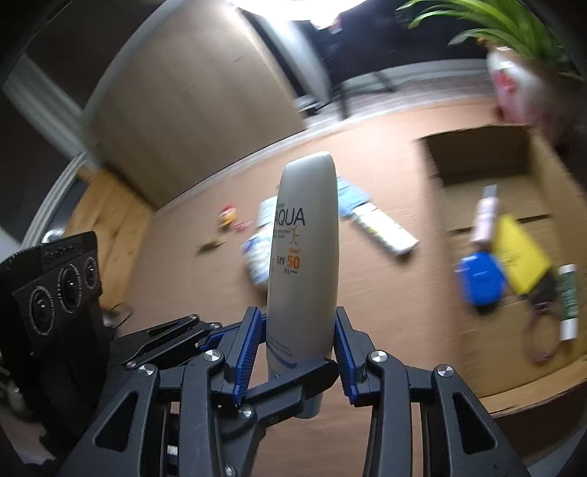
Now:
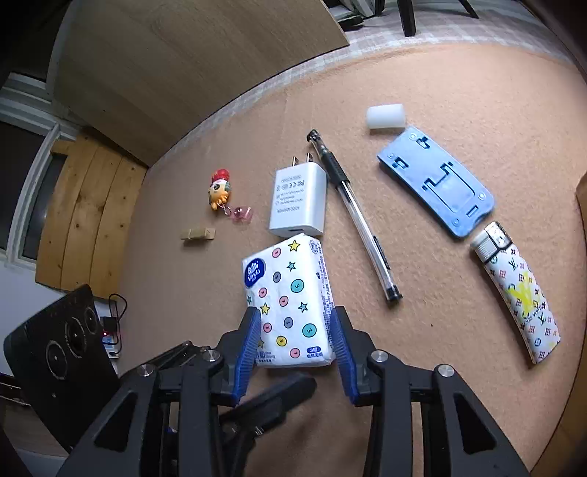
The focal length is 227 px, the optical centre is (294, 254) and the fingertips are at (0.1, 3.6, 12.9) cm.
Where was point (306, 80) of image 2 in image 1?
[281, 153]
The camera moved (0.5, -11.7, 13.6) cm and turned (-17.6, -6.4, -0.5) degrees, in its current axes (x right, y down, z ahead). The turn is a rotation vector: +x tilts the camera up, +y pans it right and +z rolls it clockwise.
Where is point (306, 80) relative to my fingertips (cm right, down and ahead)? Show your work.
Match in image 1: (281, 153)
Lens distortion: too large to triangulate
Depth ≈ 20.5 cm
Right of the camera ≈ 1.4 cm
Down from the camera ≈ -20.1 cm
From the fingertips = (right, down, depth) − fingertips = (1.4, -20.1, 20.5) − (0.1, 3.6, 12.9) = (1.3, -23.7, 7.6) cm
Between the fingers? no
